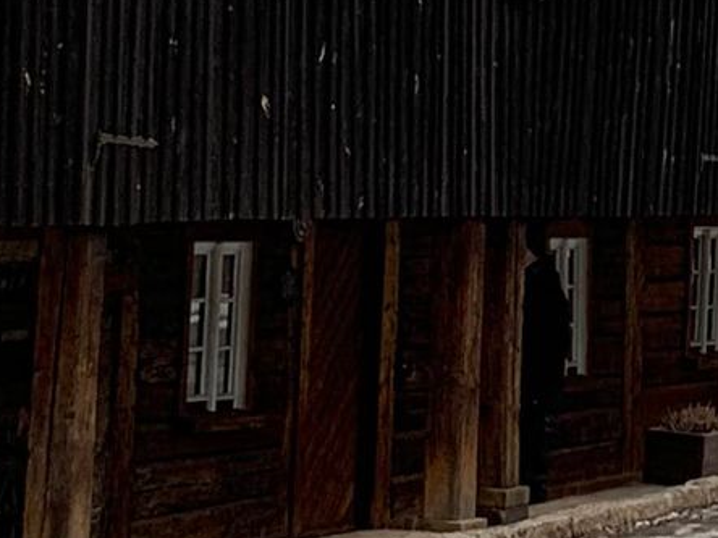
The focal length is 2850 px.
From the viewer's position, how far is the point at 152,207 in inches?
545

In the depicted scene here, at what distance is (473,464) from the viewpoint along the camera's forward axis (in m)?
17.8

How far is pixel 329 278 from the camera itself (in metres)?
17.9

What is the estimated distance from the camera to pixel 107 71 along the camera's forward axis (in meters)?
13.4

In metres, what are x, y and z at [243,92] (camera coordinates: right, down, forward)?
(-0.59, -0.90, 14.61)

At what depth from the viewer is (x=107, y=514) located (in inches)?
607

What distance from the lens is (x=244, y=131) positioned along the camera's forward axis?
48.0 ft

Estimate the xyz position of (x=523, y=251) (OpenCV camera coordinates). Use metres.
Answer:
(1.07, -0.11, 18.45)

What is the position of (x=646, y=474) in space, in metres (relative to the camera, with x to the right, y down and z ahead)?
(2.19, 1.57, 21.63)

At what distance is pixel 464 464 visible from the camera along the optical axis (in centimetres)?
1772

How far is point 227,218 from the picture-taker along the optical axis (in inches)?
569

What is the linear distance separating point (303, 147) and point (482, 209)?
2294 mm

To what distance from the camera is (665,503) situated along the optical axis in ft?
64.2
